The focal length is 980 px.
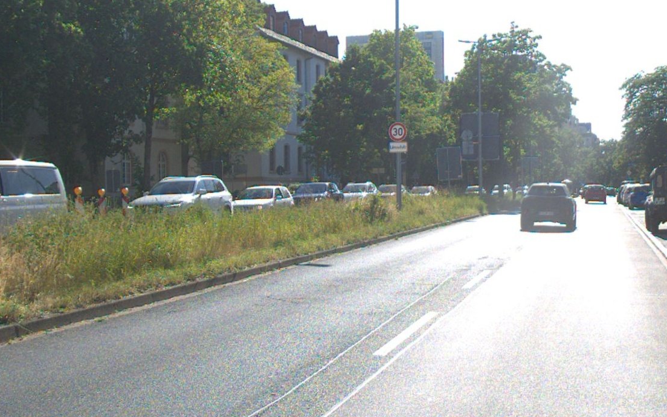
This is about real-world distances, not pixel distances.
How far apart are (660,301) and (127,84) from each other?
109ft

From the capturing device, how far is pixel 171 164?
66.6 metres

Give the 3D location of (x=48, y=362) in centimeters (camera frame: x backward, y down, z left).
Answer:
(-871, 126, 245)

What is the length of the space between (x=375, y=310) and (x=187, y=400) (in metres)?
5.07

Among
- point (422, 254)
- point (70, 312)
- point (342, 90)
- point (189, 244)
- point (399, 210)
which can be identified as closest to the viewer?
point (70, 312)

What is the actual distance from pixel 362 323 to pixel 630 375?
364 centimetres

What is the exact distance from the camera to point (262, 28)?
77.2m

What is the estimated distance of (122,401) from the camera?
6.98 m

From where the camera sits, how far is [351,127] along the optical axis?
73886mm

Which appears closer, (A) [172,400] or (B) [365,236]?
(A) [172,400]

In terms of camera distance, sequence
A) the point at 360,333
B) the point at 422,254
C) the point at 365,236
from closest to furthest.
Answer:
the point at 360,333 → the point at 422,254 → the point at 365,236

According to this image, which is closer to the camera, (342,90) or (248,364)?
(248,364)

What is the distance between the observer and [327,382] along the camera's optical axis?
7.59m

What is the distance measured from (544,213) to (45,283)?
22838 mm

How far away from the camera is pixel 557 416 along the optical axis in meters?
6.45

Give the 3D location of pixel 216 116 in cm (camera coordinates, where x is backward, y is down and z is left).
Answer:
(-6248, -558, 737)

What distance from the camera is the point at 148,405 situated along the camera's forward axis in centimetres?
682

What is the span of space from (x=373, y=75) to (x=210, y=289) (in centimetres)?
6384

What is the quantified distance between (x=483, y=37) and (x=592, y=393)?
60.6 m

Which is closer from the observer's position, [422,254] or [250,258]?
[250,258]

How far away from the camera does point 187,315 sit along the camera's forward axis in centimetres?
1151

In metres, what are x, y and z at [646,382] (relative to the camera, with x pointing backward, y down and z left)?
(-7.75, 1.35, -2.53)

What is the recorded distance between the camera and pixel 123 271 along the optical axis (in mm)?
12819
